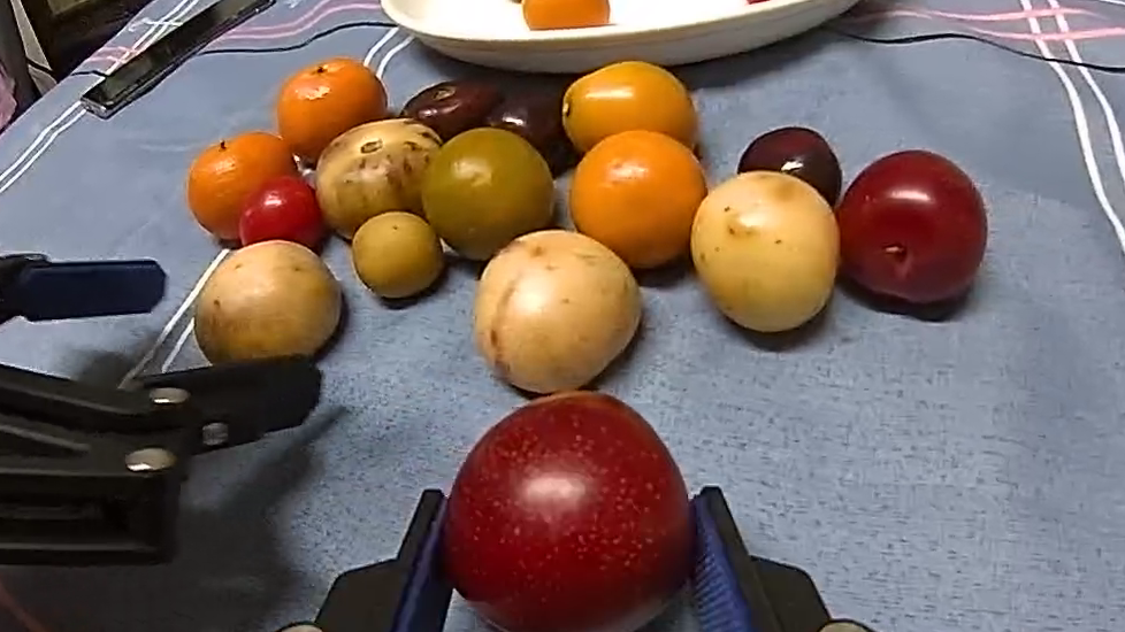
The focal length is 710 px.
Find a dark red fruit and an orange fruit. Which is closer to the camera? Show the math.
Dark red fruit: at (569, 525), depth ≈ 9.4 cm
Orange fruit: at (640, 183), depth ≈ 17.4 cm
Comparison: 9.4 < 17.4
Answer: dark red fruit
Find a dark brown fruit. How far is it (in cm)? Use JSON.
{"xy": [448, 110], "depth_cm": 23.8}
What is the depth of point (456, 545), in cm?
10.0
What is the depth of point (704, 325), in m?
0.176
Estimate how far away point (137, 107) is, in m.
0.386
